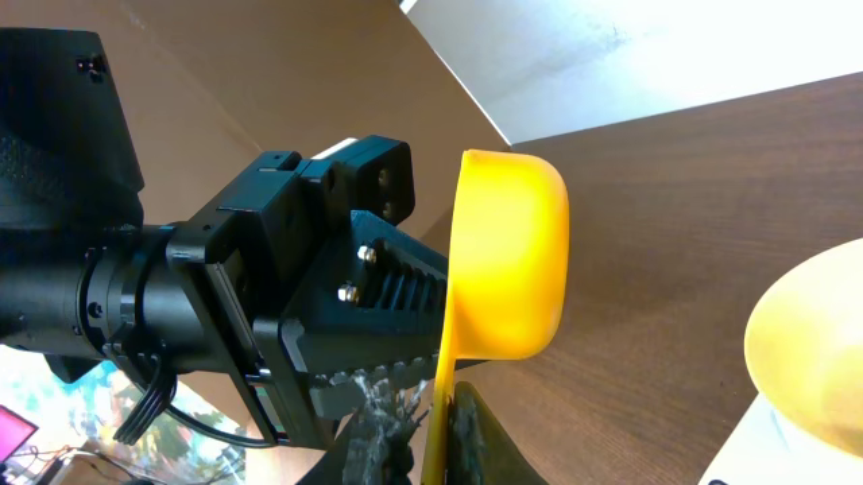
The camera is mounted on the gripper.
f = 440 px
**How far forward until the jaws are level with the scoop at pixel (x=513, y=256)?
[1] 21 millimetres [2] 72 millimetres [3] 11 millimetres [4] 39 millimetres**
1

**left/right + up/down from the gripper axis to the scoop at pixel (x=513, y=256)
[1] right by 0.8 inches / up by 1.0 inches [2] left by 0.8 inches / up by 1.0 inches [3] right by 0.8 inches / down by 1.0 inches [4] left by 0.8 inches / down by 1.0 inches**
1

